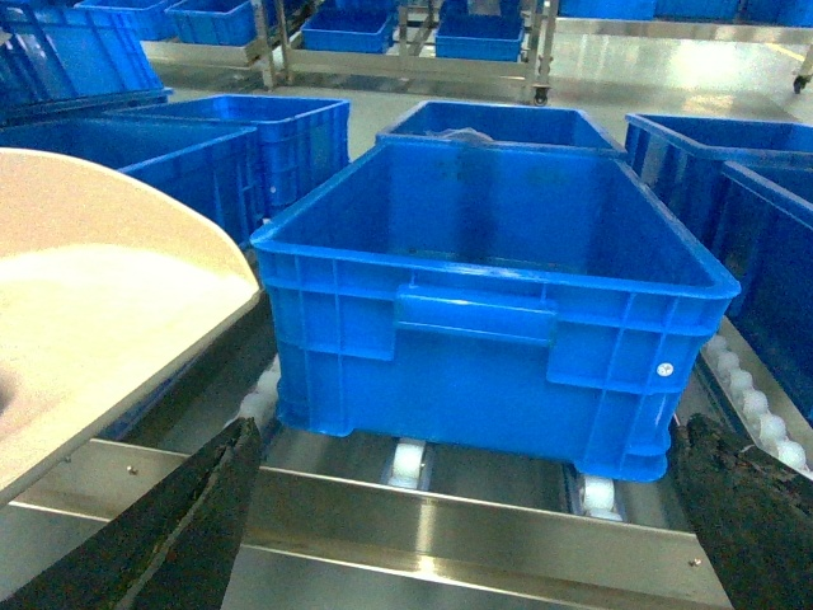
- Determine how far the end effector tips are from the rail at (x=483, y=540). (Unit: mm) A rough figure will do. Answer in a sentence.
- It's 292 mm.
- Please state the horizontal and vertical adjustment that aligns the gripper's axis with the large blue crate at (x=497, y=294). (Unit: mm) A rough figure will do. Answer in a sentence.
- It's 40 mm to the right and 83 mm down in the gripper's frame.
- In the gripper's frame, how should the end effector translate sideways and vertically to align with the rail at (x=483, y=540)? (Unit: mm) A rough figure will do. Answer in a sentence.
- In the end effector's frame, pointing the fingers straight at the rail at (x=483, y=540) calls for a shift of 36 mm to the right and 246 mm down.
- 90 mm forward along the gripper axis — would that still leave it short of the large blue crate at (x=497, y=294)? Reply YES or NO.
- YES
